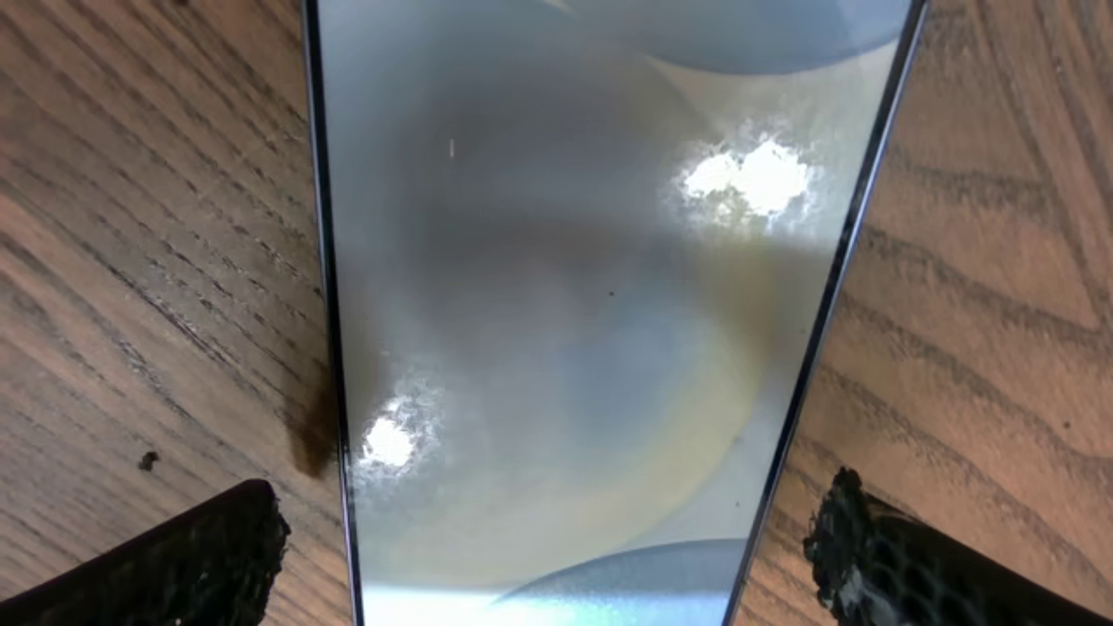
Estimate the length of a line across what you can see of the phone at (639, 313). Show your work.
Actual size ≈ 8.1 cm
Opposite edges: (329, 313), (828, 313)
Size in pixels = 828 − 329 = 499 px
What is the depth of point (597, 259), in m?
0.09
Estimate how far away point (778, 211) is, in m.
0.09
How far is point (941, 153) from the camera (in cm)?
8.4
